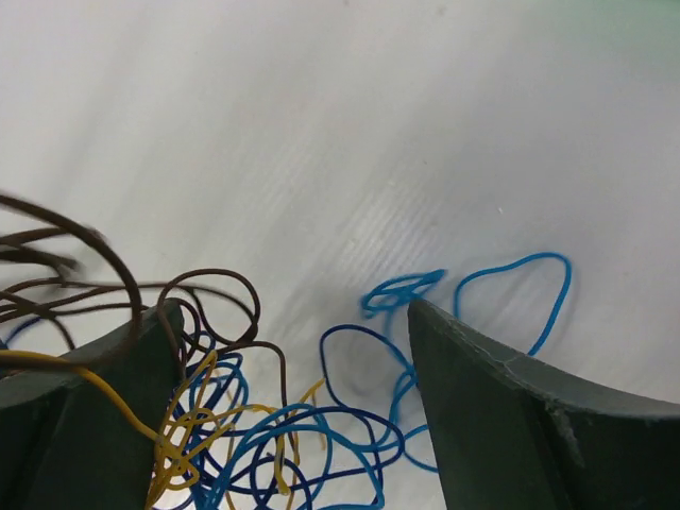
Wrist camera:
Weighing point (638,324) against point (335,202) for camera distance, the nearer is point (638,324).
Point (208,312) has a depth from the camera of 21.8 cm.
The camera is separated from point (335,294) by 19.7 cm.
